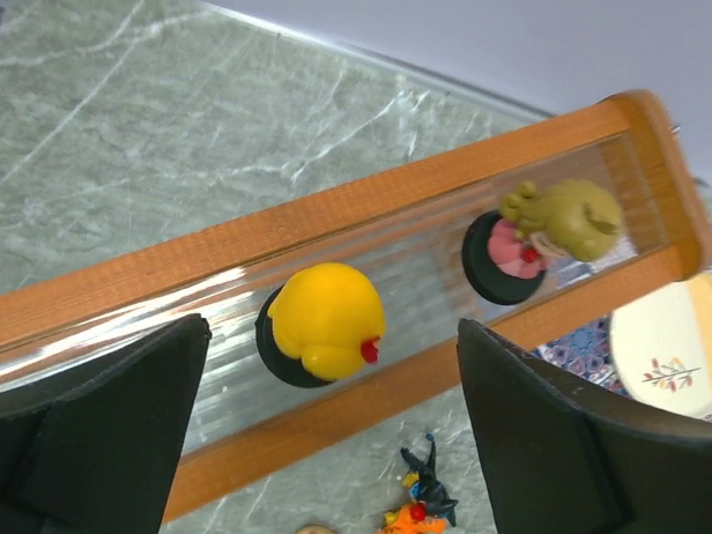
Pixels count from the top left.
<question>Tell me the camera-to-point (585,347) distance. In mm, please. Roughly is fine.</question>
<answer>roughly 562 millimetres</answer>
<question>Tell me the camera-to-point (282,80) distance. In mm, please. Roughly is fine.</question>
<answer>roughly 512 millimetres</answer>
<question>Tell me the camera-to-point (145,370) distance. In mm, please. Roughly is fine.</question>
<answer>roughly 104 millimetres</answer>
